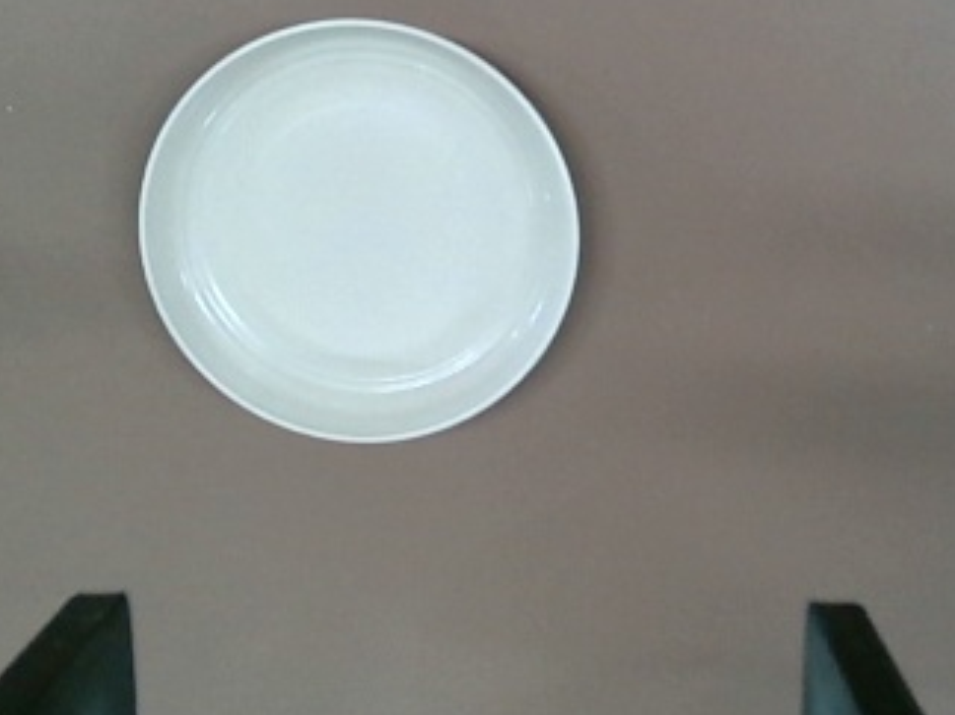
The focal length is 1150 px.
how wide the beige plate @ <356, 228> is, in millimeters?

Probably around 201 millimeters.

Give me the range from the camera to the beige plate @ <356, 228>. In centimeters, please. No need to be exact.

Maybe 54 centimeters.

